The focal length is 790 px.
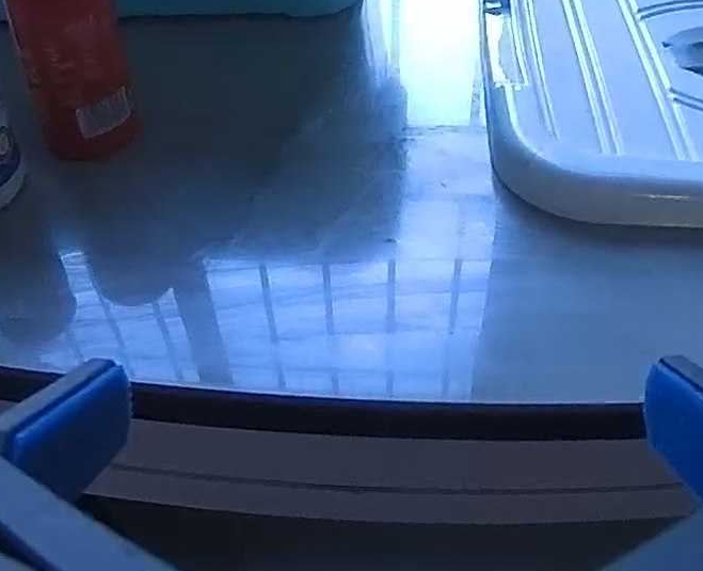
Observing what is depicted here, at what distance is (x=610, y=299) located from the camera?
0.952ft

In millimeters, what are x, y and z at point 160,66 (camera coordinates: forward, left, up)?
(409, 104, 115)

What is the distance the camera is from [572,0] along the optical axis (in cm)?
41.9

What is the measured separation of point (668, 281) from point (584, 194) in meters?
0.049

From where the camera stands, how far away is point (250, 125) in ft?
1.219

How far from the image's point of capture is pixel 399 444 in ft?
0.909

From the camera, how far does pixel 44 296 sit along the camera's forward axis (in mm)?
304

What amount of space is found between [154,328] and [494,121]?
17.4cm

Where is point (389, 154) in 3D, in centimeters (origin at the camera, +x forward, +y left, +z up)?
(35.2, -1.7, 5.8)

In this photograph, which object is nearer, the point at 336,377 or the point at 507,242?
the point at 336,377

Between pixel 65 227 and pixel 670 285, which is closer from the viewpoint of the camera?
pixel 670 285

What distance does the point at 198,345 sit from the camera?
28.7cm

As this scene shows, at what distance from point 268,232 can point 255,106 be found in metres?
0.089

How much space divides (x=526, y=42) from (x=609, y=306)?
167mm

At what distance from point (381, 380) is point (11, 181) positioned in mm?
192

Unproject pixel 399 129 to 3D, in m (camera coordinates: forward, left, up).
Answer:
(0.363, -0.022, 0.072)

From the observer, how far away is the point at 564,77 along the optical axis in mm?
365

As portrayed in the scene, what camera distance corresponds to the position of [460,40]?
415 millimetres

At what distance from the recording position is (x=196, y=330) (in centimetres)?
29.2

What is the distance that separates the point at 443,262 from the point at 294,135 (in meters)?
0.104
